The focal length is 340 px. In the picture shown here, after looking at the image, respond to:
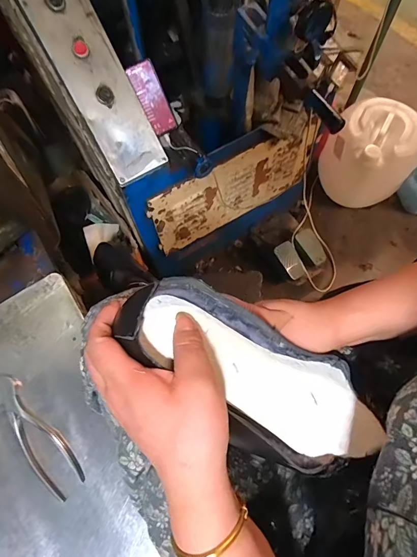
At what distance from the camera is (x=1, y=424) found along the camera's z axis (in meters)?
0.458

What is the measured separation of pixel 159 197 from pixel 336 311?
65.0 cm

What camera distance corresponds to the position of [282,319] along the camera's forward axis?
0.291 metres

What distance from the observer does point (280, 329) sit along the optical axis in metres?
0.287

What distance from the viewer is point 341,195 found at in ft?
4.787

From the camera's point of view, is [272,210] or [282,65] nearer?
[282,65]

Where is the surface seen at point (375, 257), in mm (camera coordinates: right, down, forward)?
(687, -85, 1396)

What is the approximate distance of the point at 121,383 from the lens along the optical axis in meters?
0.225

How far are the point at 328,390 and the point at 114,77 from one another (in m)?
0.731

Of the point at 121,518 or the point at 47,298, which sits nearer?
the point at 121,518

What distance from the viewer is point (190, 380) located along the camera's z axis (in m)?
0.214

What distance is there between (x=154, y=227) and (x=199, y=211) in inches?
5.75

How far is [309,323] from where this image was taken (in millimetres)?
291

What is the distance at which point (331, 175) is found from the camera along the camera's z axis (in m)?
1.392

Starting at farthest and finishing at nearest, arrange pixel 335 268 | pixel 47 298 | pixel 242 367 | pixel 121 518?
pixel 335 268 → pixel 47 298 → pixel 121 518 → pixel 242 367

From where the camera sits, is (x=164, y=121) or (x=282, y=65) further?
(x=164, y=121)

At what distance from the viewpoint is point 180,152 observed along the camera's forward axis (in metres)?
0.845

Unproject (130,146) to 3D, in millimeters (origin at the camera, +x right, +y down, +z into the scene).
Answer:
(-173, -293, 757)

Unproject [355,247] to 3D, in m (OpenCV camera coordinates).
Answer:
(0.619, -0.130, 1.432)

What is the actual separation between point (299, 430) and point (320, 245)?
1143 mm

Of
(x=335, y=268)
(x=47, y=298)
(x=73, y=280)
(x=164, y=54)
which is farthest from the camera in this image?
(x=335, y=268)

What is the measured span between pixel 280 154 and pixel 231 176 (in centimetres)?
18.0

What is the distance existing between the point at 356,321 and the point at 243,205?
0.879 meters
